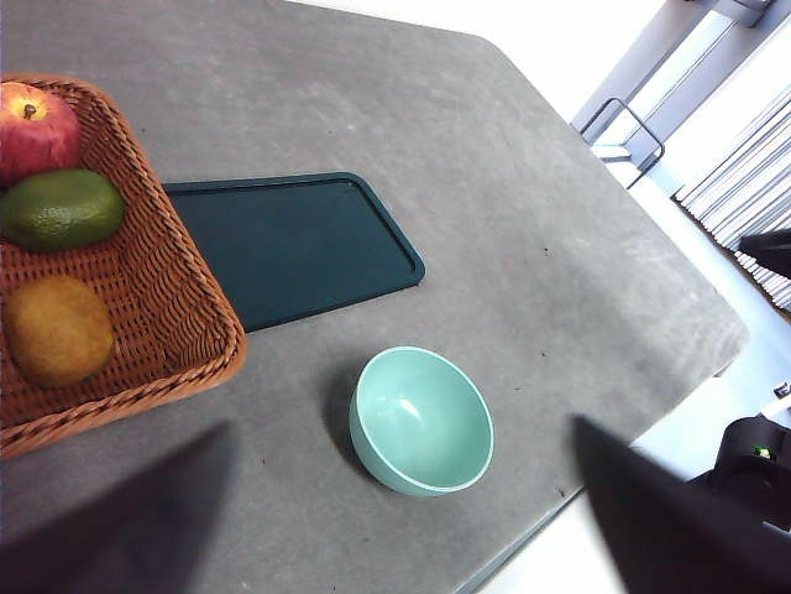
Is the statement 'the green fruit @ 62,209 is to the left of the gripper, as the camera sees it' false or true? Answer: true
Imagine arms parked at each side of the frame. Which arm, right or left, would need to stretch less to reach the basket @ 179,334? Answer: left
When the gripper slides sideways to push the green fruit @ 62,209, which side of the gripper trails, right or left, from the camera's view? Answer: right
